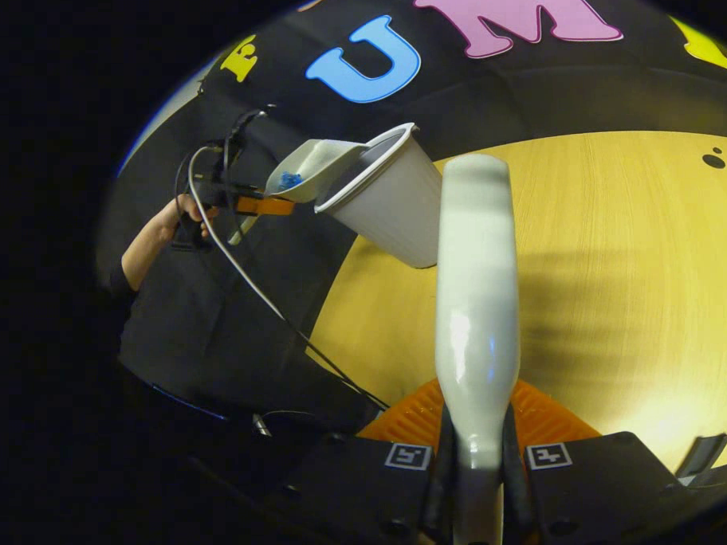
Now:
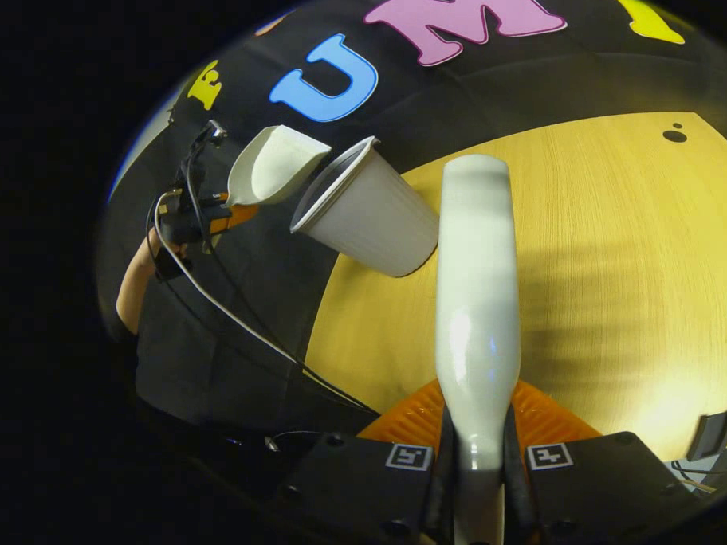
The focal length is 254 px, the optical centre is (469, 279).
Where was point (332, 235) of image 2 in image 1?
[357, 219]
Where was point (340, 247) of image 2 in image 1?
[364, 231]
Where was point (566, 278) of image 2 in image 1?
[591, 285]
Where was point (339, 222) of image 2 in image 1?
[367, 207]
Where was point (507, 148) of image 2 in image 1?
[544, 150]
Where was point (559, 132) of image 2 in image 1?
[598, 140]
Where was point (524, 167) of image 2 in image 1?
[560, 172]
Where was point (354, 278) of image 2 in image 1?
[370, 261]
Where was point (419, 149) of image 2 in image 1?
[455, 140]
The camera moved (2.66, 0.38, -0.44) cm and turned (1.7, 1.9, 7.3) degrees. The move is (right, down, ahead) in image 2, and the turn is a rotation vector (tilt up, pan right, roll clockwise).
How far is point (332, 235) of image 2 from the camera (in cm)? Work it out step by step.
Match in image 1: (357, 219)
Lens distortion: too large to triangulate
Estimated depth ≈ 35.2 cm
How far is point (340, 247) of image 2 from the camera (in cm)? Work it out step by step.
Match in image 1: (364, 231)
Lens distortion: too large to triangulate
Estimated depth ≈ 38.7 cm
